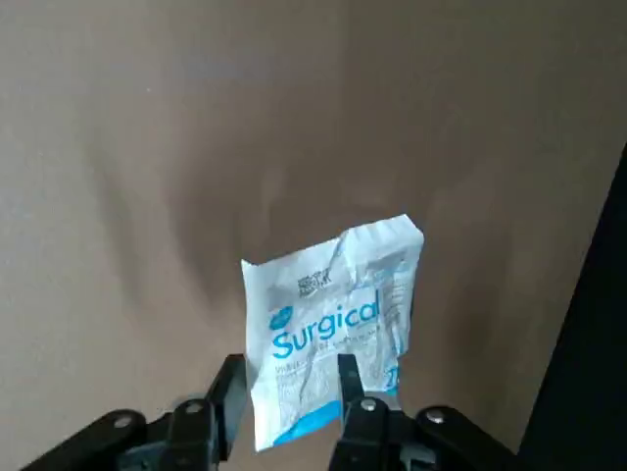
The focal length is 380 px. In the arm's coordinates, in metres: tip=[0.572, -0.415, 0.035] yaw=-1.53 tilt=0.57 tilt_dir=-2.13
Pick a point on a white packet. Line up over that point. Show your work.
White packet: pixel (327, 330)
Spot straight below the gripper: (293, 369)
Offset right in the picture ≈ 0.017 m
Offset up in the picture ≈ 0.012 m
Picture right, in the arm's axes = (cos(yaw), sin(yaw)) = (cos(-1.53), sin(-1.53)) = (0.041, -0.999)
Picture up, in the arm's axes = (-sin(yaw), cos(yaw)) = (0.999, 0.041)
Move = offset right · picture right + offset up · picture up = 0.017 · (0.041, -0.999) + 0.012 · (0.999, 0.041) = (0.013, -0.016) m
Target = tip + move = (0.572, -0.415) + (0.013, -0.016) = (0.585, -0.431) m
Length of the move = √(0.013² + (-0.016)²) = 0.021 m
Already lined up (within 0.02 m)? 0.021 ≥ 0.02, so no
